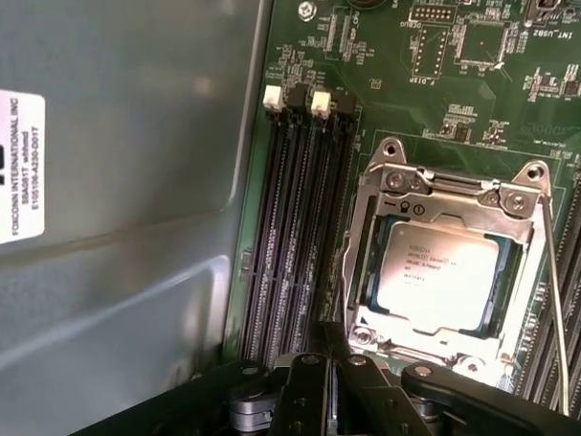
what depth is the grey case wall at (116, 175) at
Roughly is fine. Answer: 103mm
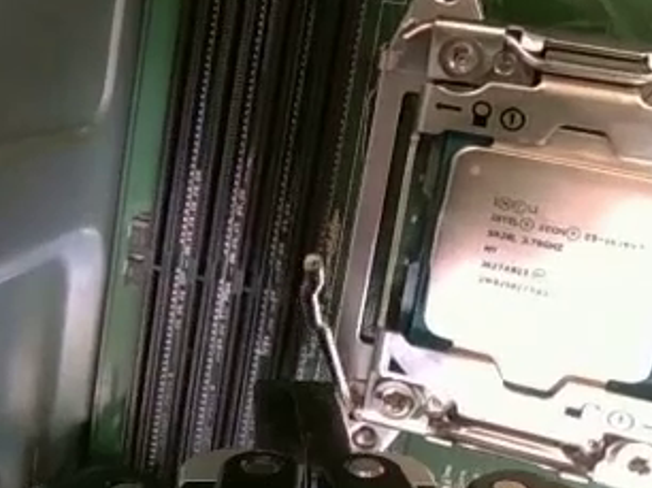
what depth is the spot at pixel (344, 207) at
Roughly is fine. Answer: 173mm
